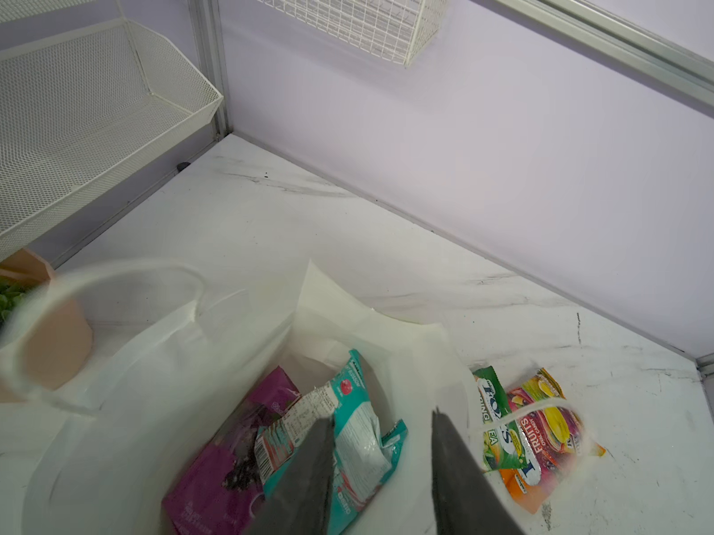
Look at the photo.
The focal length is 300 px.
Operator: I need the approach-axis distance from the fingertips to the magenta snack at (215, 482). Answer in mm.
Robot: 99
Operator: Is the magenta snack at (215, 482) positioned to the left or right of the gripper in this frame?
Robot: left
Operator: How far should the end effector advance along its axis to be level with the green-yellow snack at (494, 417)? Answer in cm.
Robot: 22.9
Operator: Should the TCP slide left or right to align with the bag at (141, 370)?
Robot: left
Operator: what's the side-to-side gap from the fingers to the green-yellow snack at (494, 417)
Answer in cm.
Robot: right: 16.2
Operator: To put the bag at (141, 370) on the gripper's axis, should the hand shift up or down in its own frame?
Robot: down
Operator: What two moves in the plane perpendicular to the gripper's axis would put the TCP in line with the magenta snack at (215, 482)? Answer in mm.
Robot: left: 154, then down: 208
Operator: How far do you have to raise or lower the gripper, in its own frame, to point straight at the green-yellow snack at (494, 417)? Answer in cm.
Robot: down: 29.1
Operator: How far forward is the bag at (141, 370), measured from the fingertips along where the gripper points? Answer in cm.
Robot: 6.4
